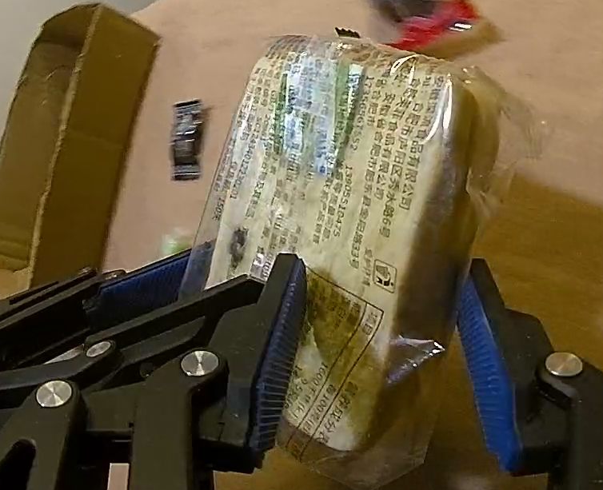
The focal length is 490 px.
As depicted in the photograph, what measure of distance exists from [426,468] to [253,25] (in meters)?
0.268

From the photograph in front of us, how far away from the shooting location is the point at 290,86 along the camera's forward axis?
127 mm

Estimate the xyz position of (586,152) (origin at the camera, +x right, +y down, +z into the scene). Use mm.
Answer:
(106, -32, 160)

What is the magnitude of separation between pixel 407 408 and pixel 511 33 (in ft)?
0.525

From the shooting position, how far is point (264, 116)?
136mm

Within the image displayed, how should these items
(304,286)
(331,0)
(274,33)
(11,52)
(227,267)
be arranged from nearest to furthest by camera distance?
(304,286), (227,267), (331,0), (274,33), (11,52)

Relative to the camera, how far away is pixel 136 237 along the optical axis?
13.44 inches

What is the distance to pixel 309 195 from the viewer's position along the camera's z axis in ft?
0.398

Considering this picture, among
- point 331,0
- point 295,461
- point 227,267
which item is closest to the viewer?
point 227,267

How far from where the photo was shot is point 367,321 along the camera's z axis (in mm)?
111

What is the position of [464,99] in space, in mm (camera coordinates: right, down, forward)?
(33, -29, 92)

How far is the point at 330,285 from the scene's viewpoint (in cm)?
11.7

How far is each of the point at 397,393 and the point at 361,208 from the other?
45mm

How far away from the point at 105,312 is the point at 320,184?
0.094 m

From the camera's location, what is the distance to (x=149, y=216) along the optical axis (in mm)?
334

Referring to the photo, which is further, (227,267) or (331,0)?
(331,0)

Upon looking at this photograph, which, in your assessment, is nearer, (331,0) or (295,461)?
(295,461)

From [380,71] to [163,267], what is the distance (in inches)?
4.02

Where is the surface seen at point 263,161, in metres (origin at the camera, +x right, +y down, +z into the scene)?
(-0.011, -0.023, 0.136)

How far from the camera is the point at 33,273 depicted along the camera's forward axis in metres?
0.324

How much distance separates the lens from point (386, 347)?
0.109 meters

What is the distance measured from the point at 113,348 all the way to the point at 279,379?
0.166ft

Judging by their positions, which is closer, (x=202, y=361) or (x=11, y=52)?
(x=202, y=361)
